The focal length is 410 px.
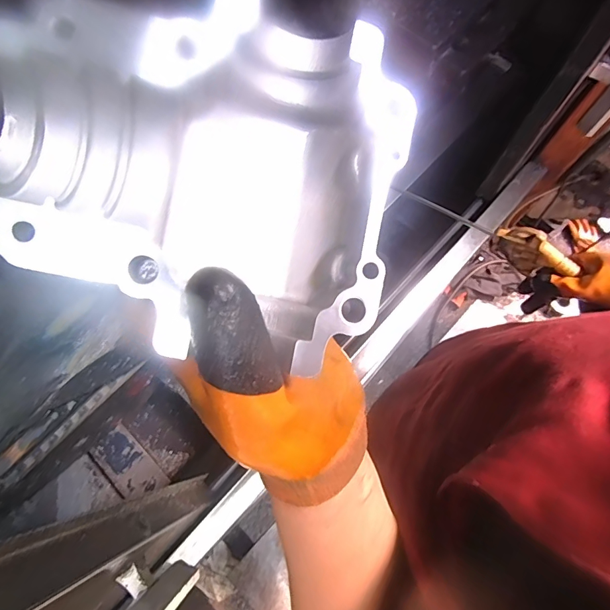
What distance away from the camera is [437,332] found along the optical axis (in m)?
1.534

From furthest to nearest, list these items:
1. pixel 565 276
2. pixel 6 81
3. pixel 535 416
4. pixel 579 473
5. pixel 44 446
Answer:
pixel 44 446 > pixel 565 276 > pixel 535 416 > pixel 579 473 > pixel 6 81

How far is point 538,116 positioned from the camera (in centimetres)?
73.5

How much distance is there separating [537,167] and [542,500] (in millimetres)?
948

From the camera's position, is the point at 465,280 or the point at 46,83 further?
the point at 465,280

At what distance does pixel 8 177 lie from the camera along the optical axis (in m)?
0.145

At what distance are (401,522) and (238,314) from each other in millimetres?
319

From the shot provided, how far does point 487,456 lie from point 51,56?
31.2cm

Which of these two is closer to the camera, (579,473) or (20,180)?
(20,180)

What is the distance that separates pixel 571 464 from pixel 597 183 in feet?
3.312

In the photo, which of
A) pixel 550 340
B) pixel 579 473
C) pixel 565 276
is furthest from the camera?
pixel 565 276

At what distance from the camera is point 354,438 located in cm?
21.6

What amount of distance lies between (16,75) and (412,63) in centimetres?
88.8

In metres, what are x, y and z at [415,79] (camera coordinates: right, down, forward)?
(0.229, -0.470, 0.862)

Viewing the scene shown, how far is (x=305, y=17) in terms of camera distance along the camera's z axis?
0.819 meters

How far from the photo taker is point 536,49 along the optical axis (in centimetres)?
155.3

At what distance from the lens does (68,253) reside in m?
0.137

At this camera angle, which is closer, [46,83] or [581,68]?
[46,83]

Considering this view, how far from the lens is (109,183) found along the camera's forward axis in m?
0.157

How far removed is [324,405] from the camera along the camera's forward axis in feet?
0.599

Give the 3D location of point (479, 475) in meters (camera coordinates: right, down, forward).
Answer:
(0.110, 0.108, 0.267)

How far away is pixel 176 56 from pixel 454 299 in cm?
152.7

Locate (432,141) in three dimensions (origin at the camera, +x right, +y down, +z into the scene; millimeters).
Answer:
(285, -367, 933)
